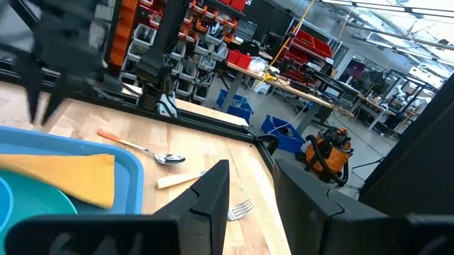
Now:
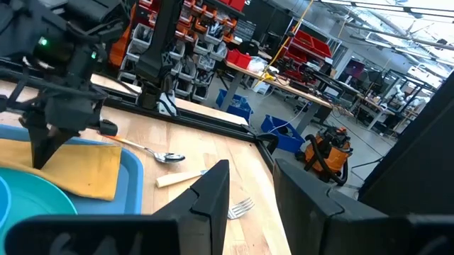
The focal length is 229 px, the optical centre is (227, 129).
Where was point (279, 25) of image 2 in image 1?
[280, 26]
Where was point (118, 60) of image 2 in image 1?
[118, 60]
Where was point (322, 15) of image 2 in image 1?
[323, 15]
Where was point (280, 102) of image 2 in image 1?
[281, 102]
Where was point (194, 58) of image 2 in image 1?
[195, 58]
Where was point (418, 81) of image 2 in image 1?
[419, 81]
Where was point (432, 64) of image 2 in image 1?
[433, 65]
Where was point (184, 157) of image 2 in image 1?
[184, 158]
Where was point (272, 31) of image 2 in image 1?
[273, 31]
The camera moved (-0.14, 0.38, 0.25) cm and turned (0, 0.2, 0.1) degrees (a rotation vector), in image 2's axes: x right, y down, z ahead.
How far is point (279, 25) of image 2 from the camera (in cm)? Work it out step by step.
Match in image 1: (280, 26)
Lens distortion: small
Without the rotation = (280, 26) rotated by (0, -0.2, -0.1) degrees = (279, 26)
Shift in y = 26 - 25 = 1 px, too small to triangulate
Depth: about 450.5 cm
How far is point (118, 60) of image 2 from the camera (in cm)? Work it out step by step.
Match in image 1: (118, 60)
Lens distortion: small
Without the rotation = (118, 60) rotated by (0, -0.2, -0.1) degrees = (117, 60)
Shift in x = 117 - 118 = -1 px, too small to triangulate
Depth: about 228.4 cm
